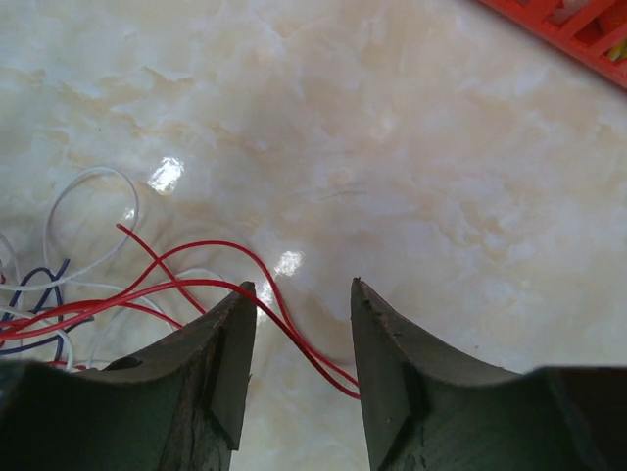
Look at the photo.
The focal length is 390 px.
Q1. Estimate how far the surface at (499, 115) lies from the surface at (391, 150) in the physical scene.
A1. ~55 millimeters.

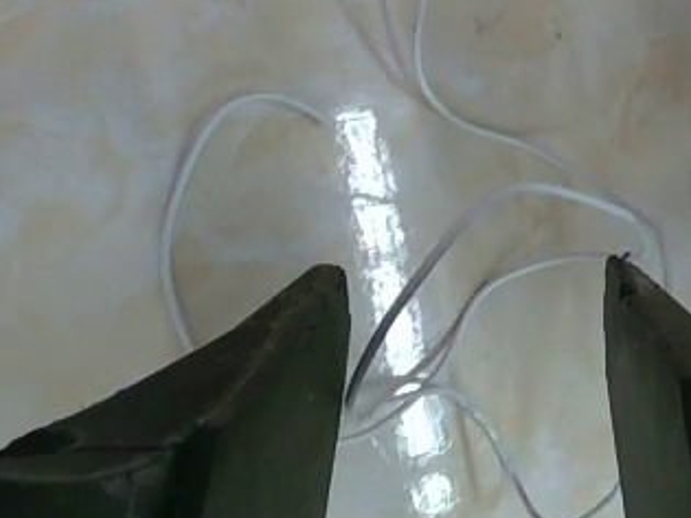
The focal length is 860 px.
Q2. Estimate how far the surface at (108, 69) lies from the surface at (198, 161) in the physical scene.
A2. ~26 millimeters.

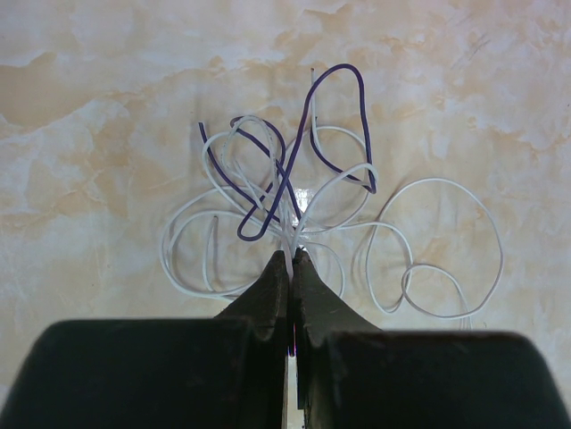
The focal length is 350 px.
Q3. Estimate how far the surface at (279, 52) lies from the surface at (337, 309) in the physical scene.
A3. ~142 millimeters.

